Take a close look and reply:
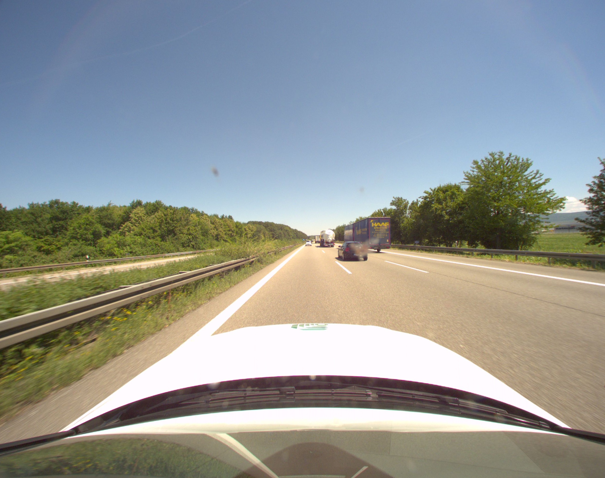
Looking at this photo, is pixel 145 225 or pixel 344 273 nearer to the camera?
pixel 344 273

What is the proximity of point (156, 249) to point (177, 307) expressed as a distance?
39.1m

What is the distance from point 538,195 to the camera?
18.9 m

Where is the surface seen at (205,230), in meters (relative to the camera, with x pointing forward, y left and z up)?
(62.38, 27.84, 1.84)

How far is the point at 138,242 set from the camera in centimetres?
3431

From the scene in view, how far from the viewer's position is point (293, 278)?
922 cm

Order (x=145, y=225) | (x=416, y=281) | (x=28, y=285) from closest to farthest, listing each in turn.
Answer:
1. (x=28, y=285)
2. (x=416, y=281)
3. (x=145, y=225)

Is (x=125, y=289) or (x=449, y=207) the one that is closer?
(x=125, y=289)

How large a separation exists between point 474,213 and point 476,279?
67.5ft

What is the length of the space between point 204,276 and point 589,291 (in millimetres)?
10887

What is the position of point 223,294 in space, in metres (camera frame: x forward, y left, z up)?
(6.55, 2.41, -1.62)

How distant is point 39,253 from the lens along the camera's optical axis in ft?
71.7

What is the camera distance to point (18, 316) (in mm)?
2705

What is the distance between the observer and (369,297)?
19.5 ft

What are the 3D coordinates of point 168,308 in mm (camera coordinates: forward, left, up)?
(5007, 3066, -1548)

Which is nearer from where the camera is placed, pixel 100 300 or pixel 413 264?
pixel 100 300

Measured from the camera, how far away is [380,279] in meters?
8.55

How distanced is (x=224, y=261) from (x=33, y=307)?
22.3ft

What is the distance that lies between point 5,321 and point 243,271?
7904 millimetres

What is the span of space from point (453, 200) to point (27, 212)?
344ft

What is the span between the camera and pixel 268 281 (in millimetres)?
8501

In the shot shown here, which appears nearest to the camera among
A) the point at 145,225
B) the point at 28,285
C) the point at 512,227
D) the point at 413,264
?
the point at 28,285

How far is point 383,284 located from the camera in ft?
24.8
